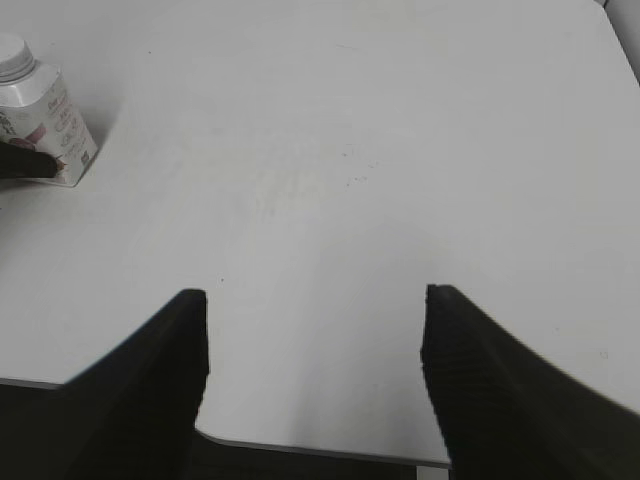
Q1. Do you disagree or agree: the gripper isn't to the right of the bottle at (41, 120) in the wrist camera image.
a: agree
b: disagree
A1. b

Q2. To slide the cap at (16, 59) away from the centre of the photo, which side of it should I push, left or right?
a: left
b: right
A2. b

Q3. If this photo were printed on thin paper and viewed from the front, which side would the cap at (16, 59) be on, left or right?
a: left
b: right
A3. a

